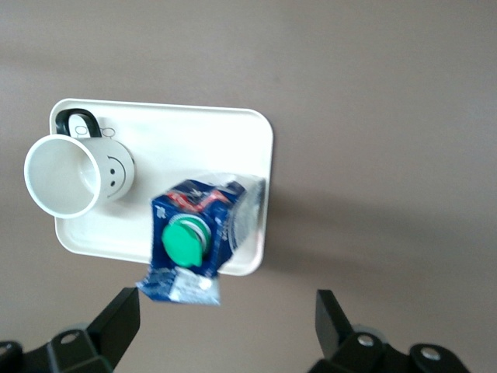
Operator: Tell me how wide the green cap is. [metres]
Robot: 0.035 meters
